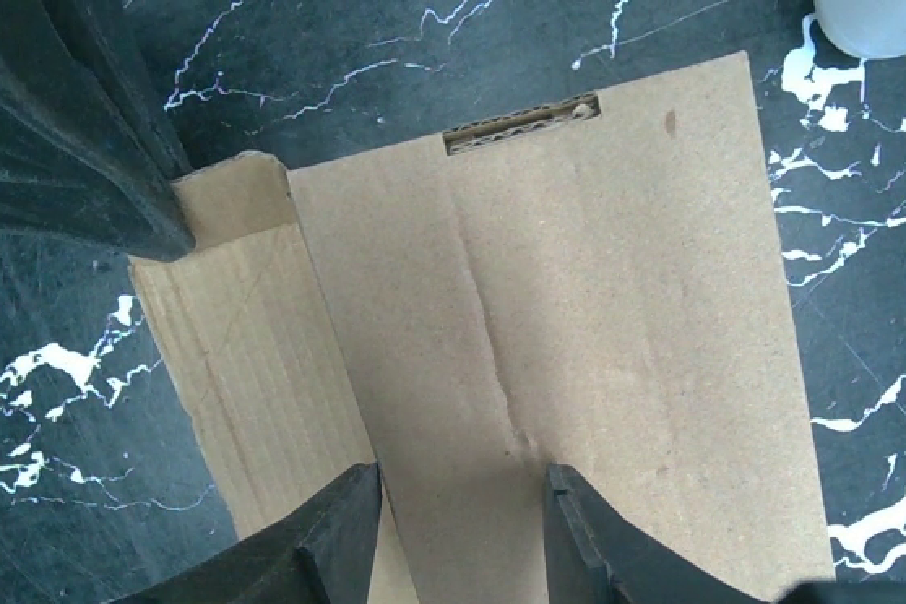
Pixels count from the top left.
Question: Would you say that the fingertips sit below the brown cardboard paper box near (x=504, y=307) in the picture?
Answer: yes

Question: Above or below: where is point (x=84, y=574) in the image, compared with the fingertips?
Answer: below

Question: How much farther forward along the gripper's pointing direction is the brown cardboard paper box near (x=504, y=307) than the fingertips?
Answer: about 0.8 in

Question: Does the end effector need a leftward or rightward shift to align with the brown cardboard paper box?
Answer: right

